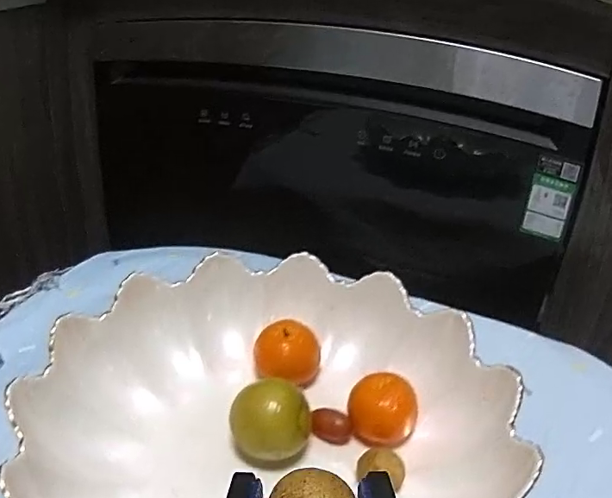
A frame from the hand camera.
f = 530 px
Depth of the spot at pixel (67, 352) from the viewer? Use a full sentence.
The z-distance from the camera to the spot at pixel (67, 352) is 29.5 centimetres.
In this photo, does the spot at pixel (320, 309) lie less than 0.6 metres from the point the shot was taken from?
yes
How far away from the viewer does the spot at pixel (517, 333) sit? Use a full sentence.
The spot at pixel (517, 333) is at a depth of 42.4 centimetres.
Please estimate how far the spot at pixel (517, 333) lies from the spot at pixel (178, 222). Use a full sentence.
The spot at pixel (178, 222) lies at a distance from the spot at pixel (517, 333) of about 44.8 centimetres.
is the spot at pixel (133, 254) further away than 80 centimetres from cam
no
